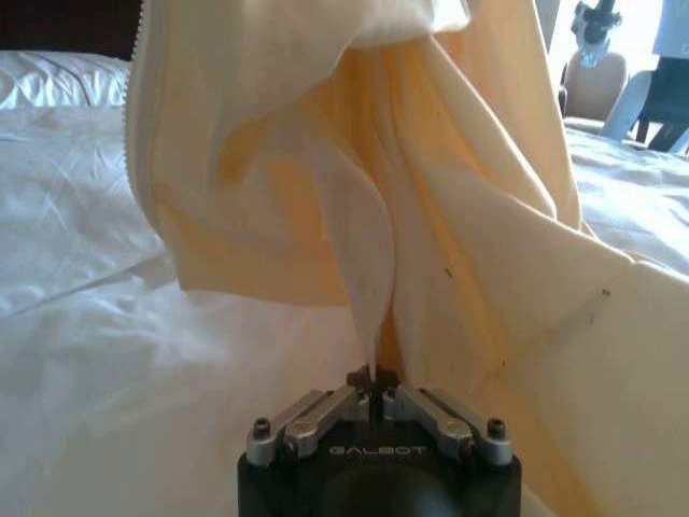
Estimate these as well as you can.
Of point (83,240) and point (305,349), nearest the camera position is point (305,349).
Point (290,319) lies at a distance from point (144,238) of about 0.207 meters.
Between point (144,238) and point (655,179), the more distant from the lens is point (655,179).
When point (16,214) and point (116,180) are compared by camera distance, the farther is point (116,180).
